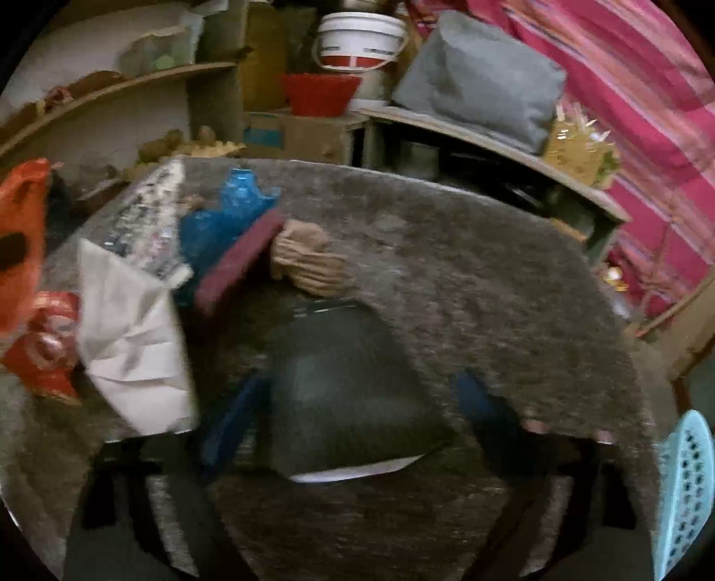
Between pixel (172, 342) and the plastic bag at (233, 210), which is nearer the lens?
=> pixel (172, 342)
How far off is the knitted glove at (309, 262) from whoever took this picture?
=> 6.5in
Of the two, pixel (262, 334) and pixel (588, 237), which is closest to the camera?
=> pixel (262, 334)
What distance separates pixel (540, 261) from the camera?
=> 10.1in
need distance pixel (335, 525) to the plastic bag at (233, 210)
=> 7.6in
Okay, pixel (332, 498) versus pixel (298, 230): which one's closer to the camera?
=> pixel (332, 498)
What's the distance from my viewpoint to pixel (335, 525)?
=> 3.6in
